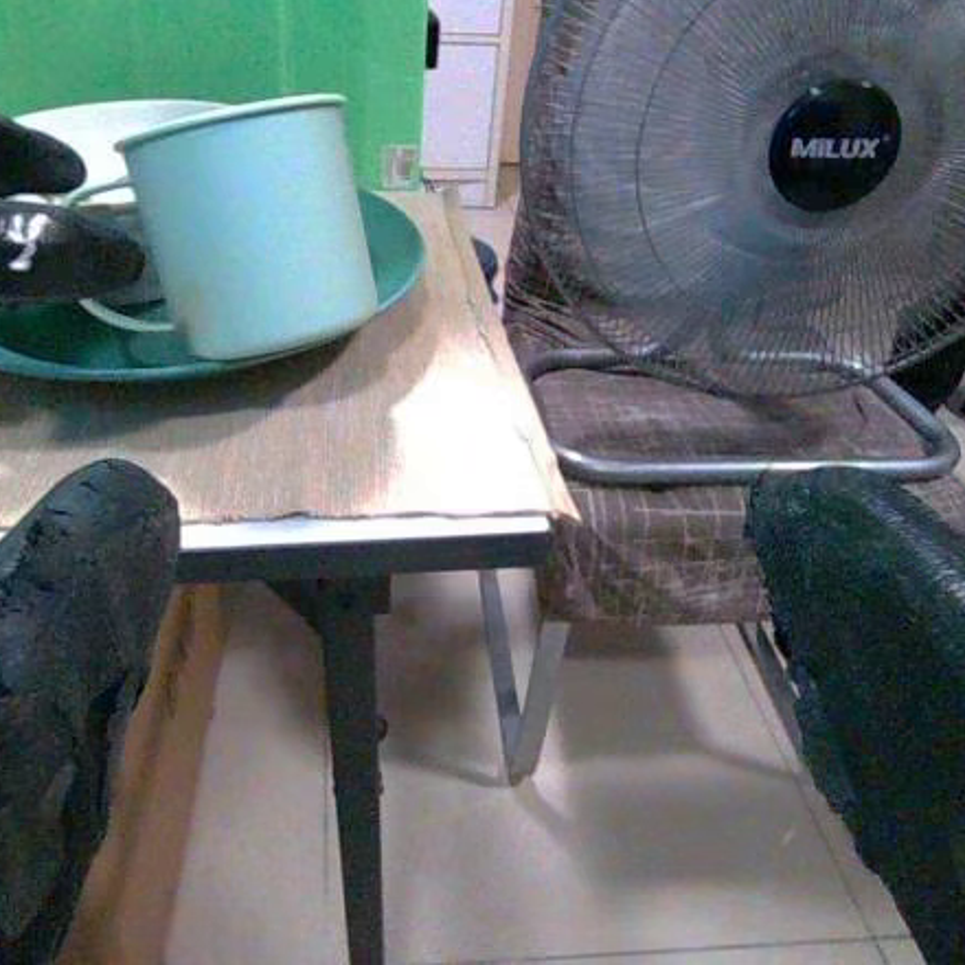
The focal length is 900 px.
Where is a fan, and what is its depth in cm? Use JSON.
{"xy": [816, 130], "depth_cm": 63.2}
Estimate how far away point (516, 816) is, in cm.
89.7
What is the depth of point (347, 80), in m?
0.517
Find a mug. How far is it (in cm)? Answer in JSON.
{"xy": [242, 187], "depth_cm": 28.3}
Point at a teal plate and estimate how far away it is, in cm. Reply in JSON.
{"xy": [51, 341], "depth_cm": 37.0}
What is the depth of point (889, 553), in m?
0.076
